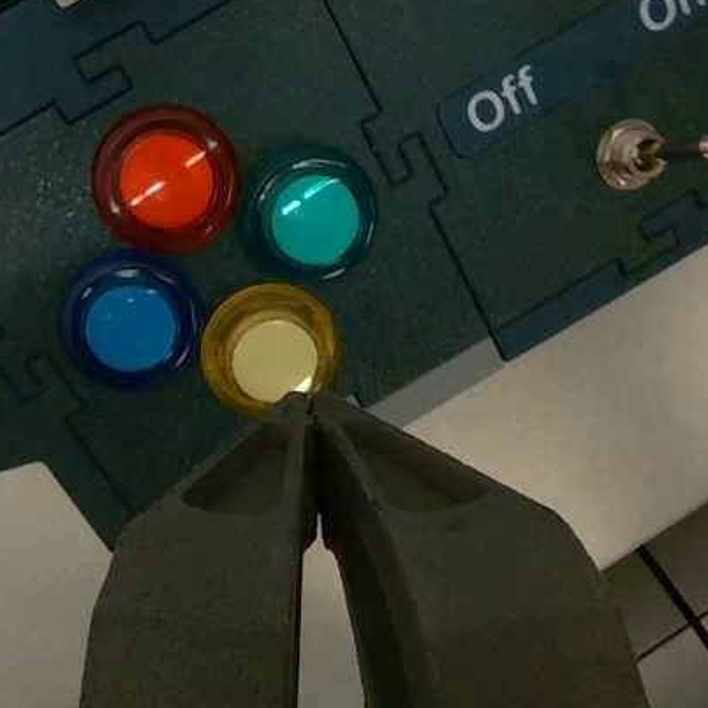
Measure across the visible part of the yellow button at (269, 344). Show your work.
Physical size ≈ 3.3 cm
Endpoints: (203, 371), (333, 319)
Size in pixels = √((333 - 203)² + (371 - 319)²) = 140 px
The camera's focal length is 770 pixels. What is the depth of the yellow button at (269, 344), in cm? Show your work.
Distance = focal length × physical size / size in pixels = 770 × 3.3 / 140 = 18.1 cm
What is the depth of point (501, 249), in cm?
18.4
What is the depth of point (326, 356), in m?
0.181
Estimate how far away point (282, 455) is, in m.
0.109
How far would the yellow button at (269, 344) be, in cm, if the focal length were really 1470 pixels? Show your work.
Distance = focal length × physical size / size in pixels = 1470 × 3.3 / 140 = 34.6 cm
